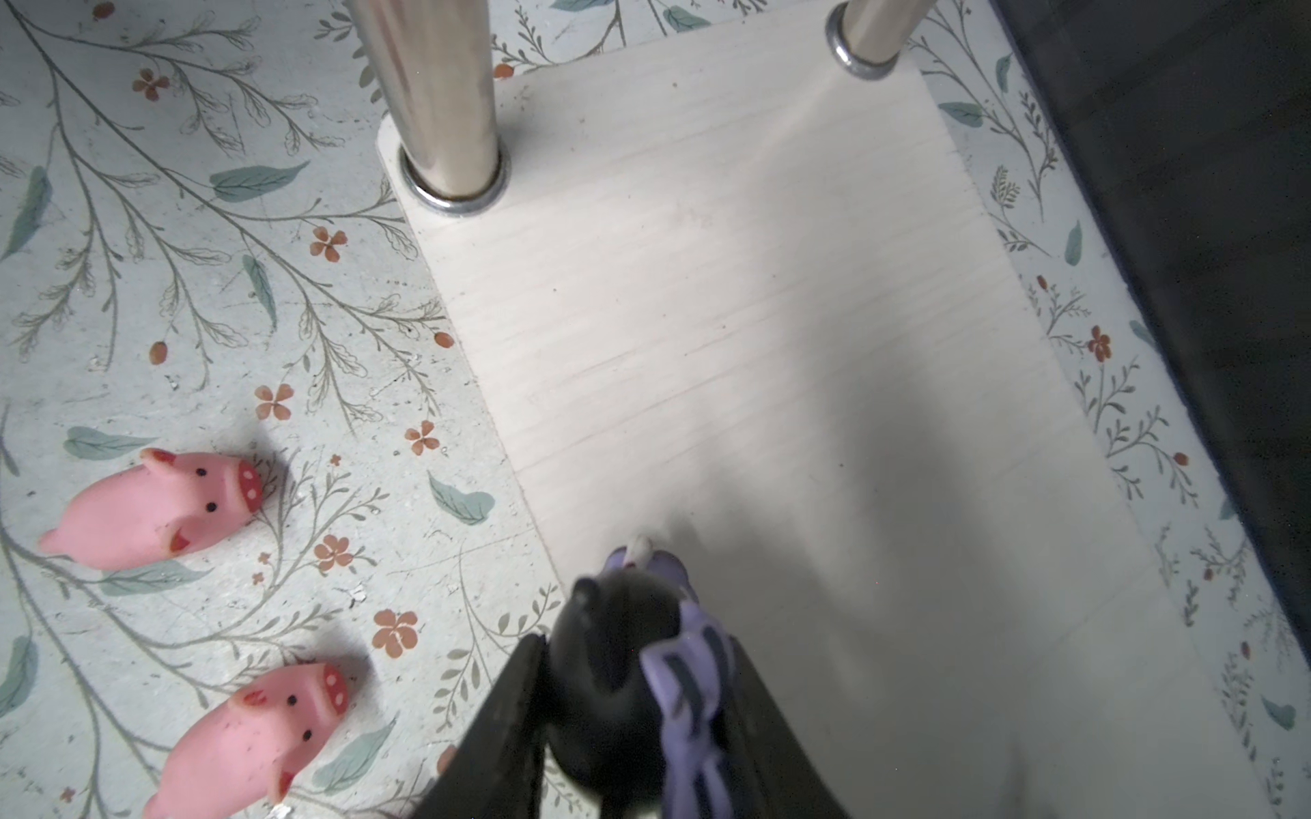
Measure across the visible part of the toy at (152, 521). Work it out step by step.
Actual size ≈ 2.9 cm
Opposite edges: (138, 466), (163, 560)
Size in pixels = √((163 − 138)² + (560 − 466)²) = 97 px
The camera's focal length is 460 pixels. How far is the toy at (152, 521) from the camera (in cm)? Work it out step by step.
Depth = focal length × actual size ÷ size in pixels = 460 × 2.9 ÷ 97 = 13.8 cm
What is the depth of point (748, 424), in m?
0.144
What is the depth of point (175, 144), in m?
0.180
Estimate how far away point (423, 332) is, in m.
0.190
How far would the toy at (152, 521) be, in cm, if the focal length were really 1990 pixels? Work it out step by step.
Depth = focal length × actual size ÷ size in pixels = 1990 × 2.9 ÷ 97 = 59.5 cm
